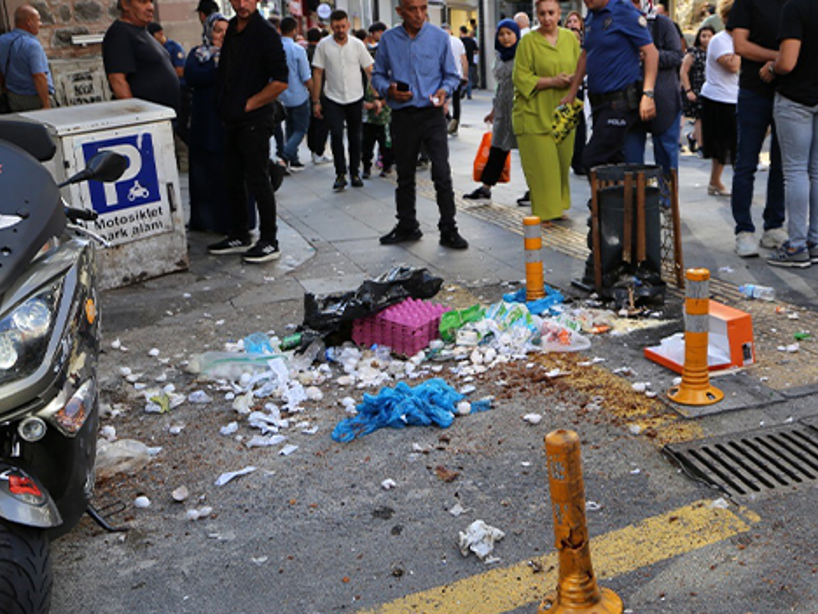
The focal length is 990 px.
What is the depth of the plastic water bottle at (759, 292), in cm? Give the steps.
Opposite edges: (738, 289), (776, 295)
Actual span ≈ 25.1 cm
Span in the image = √((776 − 738)² + (295 − 289)²) = 38 px
Distance = focal length × actual span / span in the image = 990 × 25.1 / 38 = 653.9 cm
